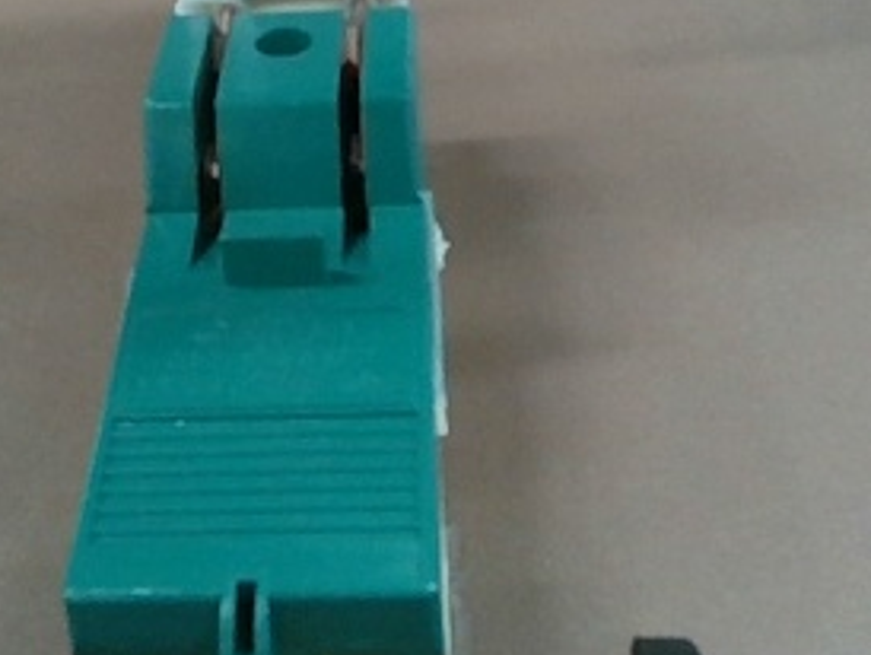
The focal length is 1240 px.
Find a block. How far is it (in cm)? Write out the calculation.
Pixel: (271, 421)
Edge pixels: (121, 322), (442, 317)
Span in the image = √((442 - 121)² + (322 - 317)²) = 321 px
Physical span ≈ 4.4 cm
Depth = focal length × physical span / span in the image = 1240 × 4.4 / 321 = 17.0 cm
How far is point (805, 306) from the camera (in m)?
0.206
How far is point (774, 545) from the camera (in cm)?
16.9
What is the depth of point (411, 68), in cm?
18.8
